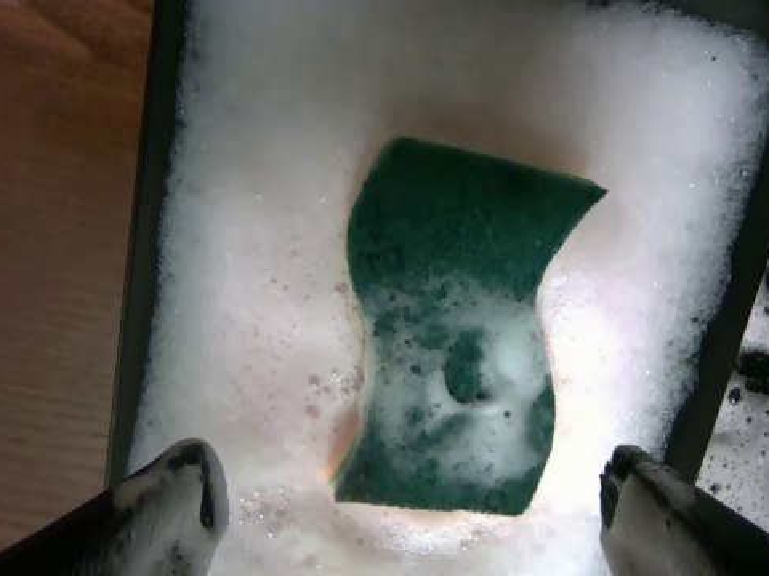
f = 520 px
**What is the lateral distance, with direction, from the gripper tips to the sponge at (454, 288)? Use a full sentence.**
Compared with the fingertips, the sponge at (454, 288) sits off to the side by 0.014m right.

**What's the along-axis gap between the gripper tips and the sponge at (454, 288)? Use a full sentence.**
In the pointing direction, the distance still to close between the jaws and the sponge at (454, 288) is 0.069m.

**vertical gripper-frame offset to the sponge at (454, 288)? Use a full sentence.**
The TCP, moving up or down in the tool frame to center on the sponge at (454, 288), needs to go 0.004m up.

